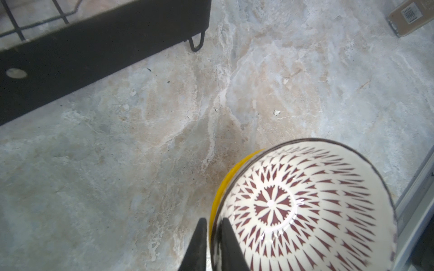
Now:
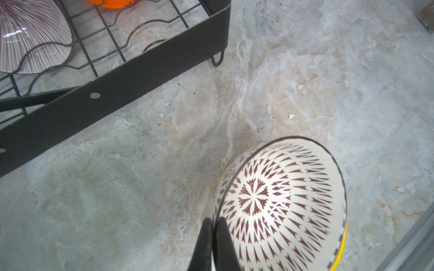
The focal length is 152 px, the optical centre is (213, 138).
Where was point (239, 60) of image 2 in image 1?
[221, 47]
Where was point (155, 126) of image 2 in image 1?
[118, 120]
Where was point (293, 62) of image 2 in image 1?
[278, 54]
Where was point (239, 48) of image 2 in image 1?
[221, 33]
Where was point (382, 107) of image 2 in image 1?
[359, 105]
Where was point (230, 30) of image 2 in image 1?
[211, 11]
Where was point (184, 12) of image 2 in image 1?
out of view
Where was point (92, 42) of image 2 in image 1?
[24, 4]
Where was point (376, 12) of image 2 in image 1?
[354, 11]
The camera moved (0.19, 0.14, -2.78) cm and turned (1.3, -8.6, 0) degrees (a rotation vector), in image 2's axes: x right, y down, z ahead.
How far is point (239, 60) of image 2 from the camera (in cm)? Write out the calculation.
In image 1: (221, 47)
Lens distortion: small, but non-square pixels can throw off triangulation
Depth ≈ 21.6 cm
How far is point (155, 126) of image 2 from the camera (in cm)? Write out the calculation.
In image 1: (118, 120)
Lens distortion: small
Without the rotation = (118, 120) rotated by (-1.3, 8.6, 0) degrees = (147, 125)
Disparity in x = 147 − 155 = -8 px, too small to triangulate
Depth ≈ 19.9 cm
